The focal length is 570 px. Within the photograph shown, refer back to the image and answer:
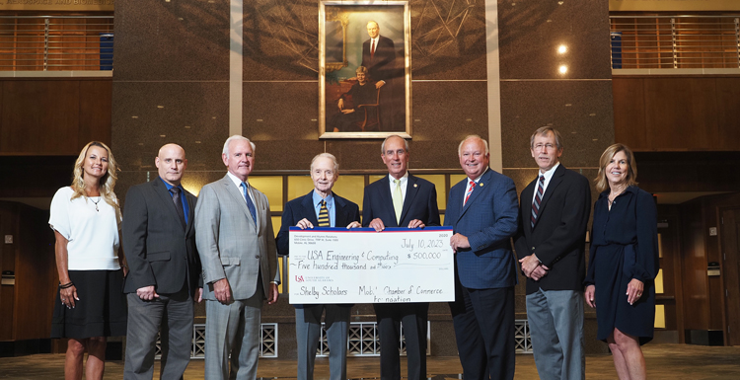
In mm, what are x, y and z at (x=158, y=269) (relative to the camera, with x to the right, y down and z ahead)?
(-1335, 504, 3627)

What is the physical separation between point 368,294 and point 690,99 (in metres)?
7.13

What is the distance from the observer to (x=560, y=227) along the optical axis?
3607mm

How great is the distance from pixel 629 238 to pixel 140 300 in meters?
3.08

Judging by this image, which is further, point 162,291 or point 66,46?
point 66,46

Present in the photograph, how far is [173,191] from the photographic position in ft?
12.7

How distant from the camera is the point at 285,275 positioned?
7469mm

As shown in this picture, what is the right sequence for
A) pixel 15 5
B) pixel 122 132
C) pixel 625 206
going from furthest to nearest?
pixel 15 5 > pixel 122 132 > pixel 625 206

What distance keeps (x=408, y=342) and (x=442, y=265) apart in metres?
0.57

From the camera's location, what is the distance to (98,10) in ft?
32.3

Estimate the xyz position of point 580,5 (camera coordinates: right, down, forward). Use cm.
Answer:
(284, -249, 776)

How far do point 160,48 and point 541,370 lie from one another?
6.17 meters

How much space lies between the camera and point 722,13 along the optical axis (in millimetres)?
10234

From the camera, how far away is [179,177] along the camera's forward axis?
3.88m

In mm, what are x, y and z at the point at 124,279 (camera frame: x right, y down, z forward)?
(-1615, 591, 3787)

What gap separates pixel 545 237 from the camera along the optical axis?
12.0 feet

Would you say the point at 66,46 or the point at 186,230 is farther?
the point at 66,46

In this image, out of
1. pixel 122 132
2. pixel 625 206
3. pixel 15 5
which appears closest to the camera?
pixel 625 206

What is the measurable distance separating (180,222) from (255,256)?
552 mm

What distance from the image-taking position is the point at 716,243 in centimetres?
1008

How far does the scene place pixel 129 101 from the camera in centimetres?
742

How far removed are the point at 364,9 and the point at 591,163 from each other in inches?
143

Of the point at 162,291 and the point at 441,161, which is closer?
the point at 162,291
